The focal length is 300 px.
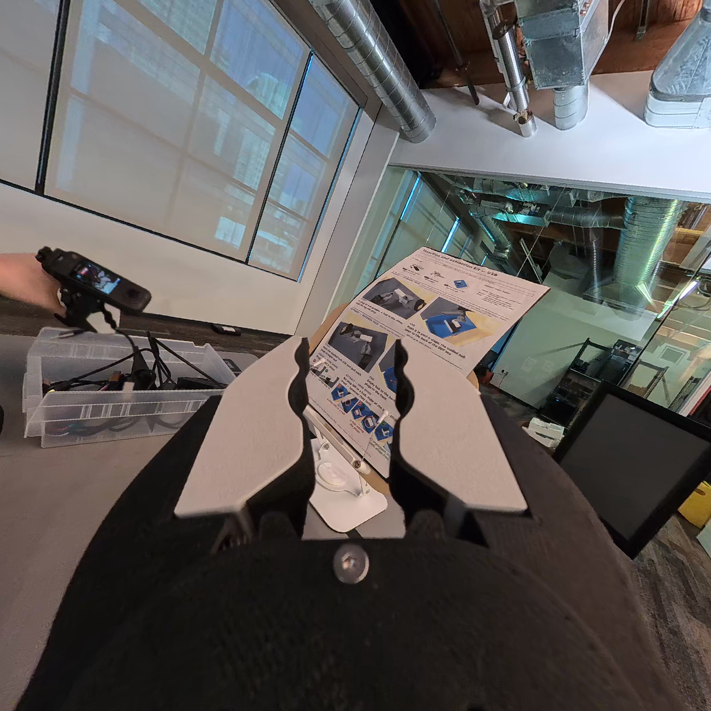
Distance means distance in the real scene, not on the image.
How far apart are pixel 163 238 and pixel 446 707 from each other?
3.214 meters

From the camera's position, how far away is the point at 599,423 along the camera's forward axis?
29.28 inches

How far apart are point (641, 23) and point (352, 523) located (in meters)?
3.577

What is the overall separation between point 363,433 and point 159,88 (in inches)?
121.25

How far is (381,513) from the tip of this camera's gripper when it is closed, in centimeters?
54.3

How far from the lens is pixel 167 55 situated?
2.153 m

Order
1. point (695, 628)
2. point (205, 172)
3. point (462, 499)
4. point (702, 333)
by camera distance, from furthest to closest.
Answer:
point (702, 333)
point (205, 172)
point (695, 628)
point (462, 499)

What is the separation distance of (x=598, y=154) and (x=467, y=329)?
274.7 cm

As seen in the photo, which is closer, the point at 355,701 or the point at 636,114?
the point at 355,701

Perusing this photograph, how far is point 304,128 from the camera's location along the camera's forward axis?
3019mm

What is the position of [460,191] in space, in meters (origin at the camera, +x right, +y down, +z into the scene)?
(1.440, -2.245, 4.077)

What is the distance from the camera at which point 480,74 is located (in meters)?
2.836

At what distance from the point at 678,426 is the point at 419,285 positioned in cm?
61.0

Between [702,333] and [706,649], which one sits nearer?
[706,649]

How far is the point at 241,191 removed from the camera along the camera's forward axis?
289.0cm

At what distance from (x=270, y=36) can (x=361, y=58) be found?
2.708 feet

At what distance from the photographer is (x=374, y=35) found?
226.7cm

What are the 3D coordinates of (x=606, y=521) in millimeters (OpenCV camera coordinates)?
(576, 381, 686)

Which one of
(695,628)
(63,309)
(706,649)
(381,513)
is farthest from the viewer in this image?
(695,628)

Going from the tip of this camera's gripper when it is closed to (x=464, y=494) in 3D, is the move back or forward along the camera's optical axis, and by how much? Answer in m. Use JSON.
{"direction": "back", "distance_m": 0.080}

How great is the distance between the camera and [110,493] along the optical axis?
0.406 m

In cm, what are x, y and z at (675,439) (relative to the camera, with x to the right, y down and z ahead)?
(66.0, 17.3, 61.5)

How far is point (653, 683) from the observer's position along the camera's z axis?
0.041m

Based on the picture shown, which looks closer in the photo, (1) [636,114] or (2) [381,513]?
(2) [381,513]

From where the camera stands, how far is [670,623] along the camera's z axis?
5.788ft

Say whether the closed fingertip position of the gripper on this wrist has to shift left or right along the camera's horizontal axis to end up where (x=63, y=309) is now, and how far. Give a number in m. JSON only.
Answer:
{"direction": "left", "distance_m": 0.437}

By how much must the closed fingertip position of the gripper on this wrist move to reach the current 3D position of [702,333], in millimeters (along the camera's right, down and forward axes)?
(5053, -319, 4200)
